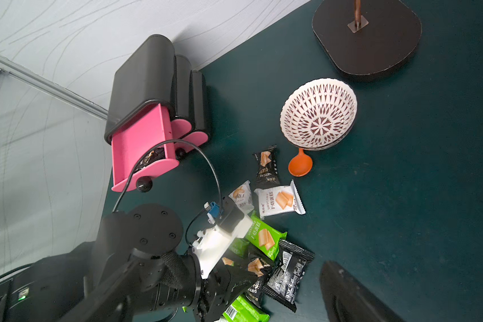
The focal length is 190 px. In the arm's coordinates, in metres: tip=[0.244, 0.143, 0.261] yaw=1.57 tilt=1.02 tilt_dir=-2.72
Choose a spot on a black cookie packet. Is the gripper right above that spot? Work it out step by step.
Black cookie packet: at (257, 284)
Spot straight below the gripper: (319, 266)
Offset right in the picture ≈ -0.101 m
Offset up in the picture ≈ -0.027 m
Picture right, in the arm's axes = (cos(yaw), sin(yaw)) = (cos(1.57), sin(1.57)) = (0.001, 1.000)
Picture up, in the arm's axes = (-sin(yaw), cos(yaw)) = (-1.000, 0.001)
Move = offset right × picture right + offset up × picture up = -0.101 × (0.001, 1.000) + (-0.027) × (-1.000, 0.001) = (0.027, -0.101) m
Goal = tip + move = (0.244, 0.143) + (0.027, -0.101) = (0.271, 0.042) m
Length of the move = √(0.027² + (-0.101)²) = 0.105 m
Lined up (within 0.02 m)? 0.105 ≥ 0.02, so no
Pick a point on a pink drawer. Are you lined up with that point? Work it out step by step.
Pink drawer: at (140, 142)
Spot straight below the gripper: (319, 266)
Offset right in the picture ≈ -0.307 m
Offset up in the picture ≈ 0.232 m
Picture right, in the arm's axes = (cos(yaw), sin(yaw)) = (cos(1.57), sin(1.57)) = (0.001, 1.000)
Picture up, in the arm's axes = (-sin(yaw), cos(yaw)) = (-1.000, 0.001)
Move = offset right × picture right + offset up × picture up = -0.307 × (0.001, 1.000) + 0.232 × (-1.000, 0.001) = (-0.232, -0.307) m
Goal = tip + move = (0.244, 0.143) + (-0.232, -0.307) = (0.012, -0.164) m
Length of the move = √((-0.232)² + (-0.307)²) = 0.385 m
Lined up (within 0.02 m)? 0.385 ≥ 0.02, so no
